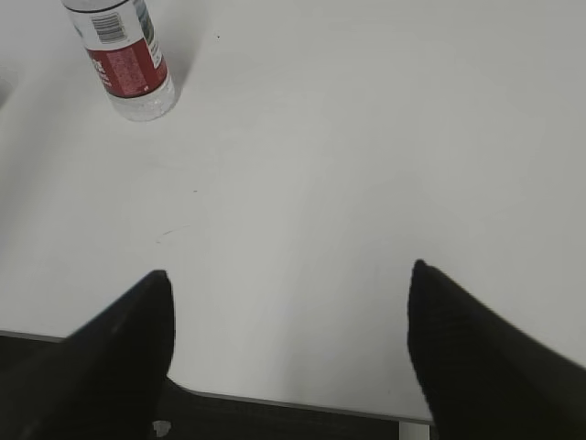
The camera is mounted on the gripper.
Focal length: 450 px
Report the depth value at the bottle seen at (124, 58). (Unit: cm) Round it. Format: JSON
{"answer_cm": 39}
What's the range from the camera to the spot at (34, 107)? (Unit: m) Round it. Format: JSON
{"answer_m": 0.47}
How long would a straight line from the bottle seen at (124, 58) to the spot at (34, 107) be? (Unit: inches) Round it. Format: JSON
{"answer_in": 6}
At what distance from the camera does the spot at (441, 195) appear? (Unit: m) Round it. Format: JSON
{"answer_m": 0.39}
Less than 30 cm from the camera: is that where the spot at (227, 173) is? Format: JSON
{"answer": false}
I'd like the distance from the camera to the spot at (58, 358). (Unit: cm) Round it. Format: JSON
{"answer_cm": 8}
